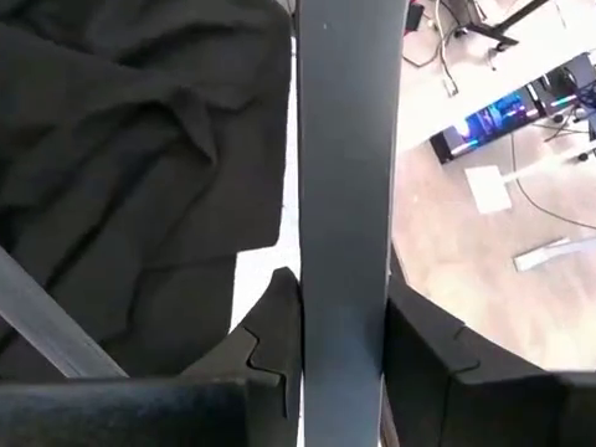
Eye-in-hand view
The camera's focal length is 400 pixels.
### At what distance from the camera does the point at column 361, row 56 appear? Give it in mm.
72 mm

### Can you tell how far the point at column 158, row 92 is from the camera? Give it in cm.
30.6 cm

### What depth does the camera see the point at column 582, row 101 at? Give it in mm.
2272 mm

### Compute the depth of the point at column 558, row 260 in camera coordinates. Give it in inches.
100.4 in

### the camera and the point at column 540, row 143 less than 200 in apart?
yes

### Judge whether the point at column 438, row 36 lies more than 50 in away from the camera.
yes

